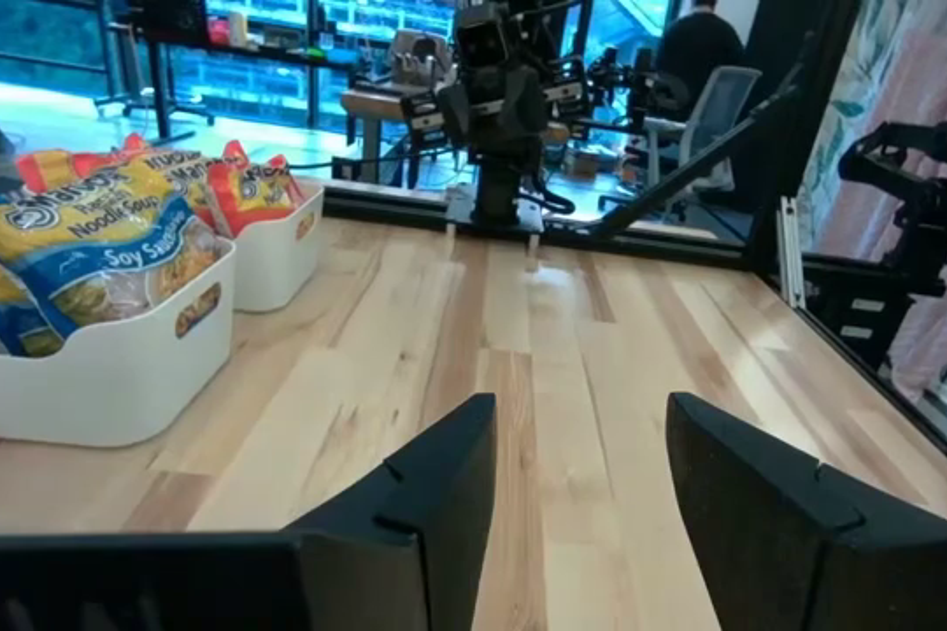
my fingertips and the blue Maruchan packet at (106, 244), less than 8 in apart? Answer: no
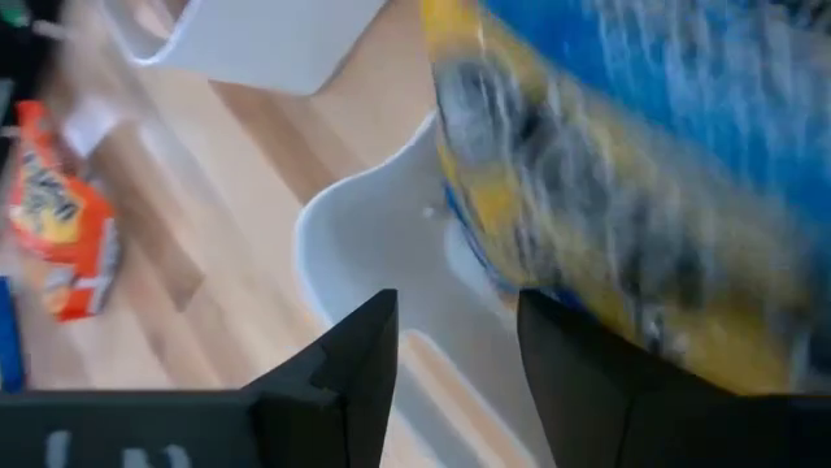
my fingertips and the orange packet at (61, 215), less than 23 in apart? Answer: yes
